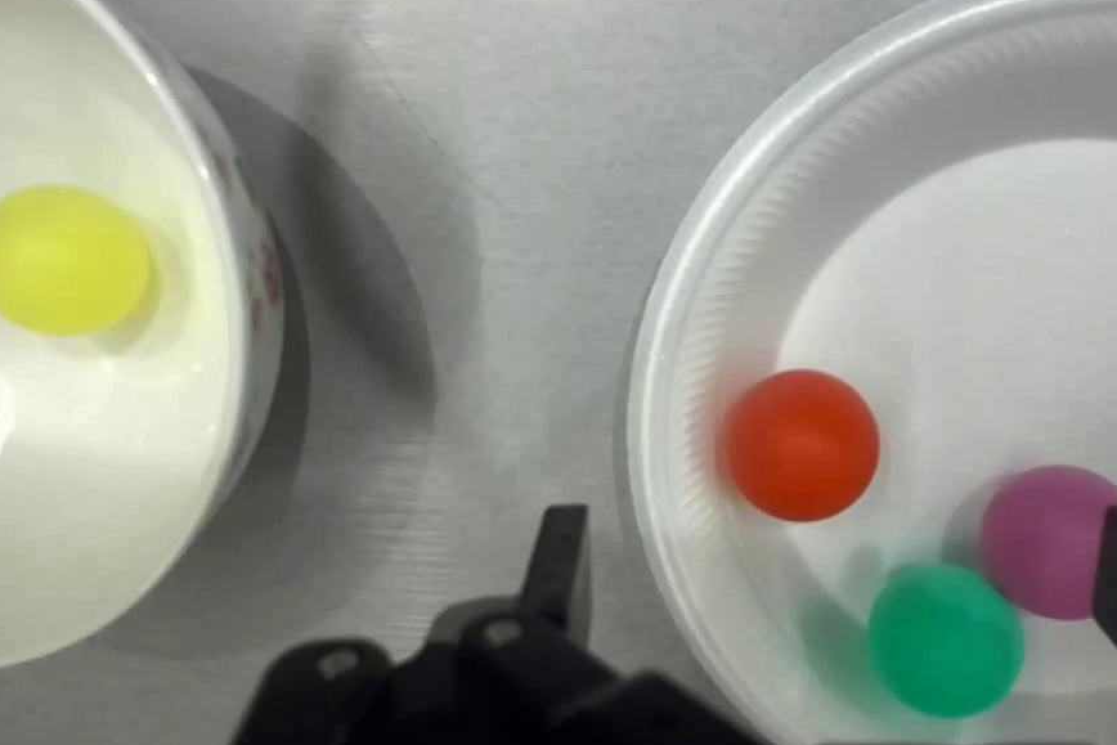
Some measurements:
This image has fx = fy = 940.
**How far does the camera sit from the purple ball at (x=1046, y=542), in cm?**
Looks like 22.9 centimetres.

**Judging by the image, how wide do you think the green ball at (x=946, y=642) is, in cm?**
Maybe 3.8 centimetres.

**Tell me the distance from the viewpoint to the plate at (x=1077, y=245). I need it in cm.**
About 24.9 centimetres.

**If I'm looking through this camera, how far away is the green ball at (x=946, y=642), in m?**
Maybe 0.233 metres.

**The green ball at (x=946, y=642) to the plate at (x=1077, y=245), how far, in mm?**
roughly 110 millimetres

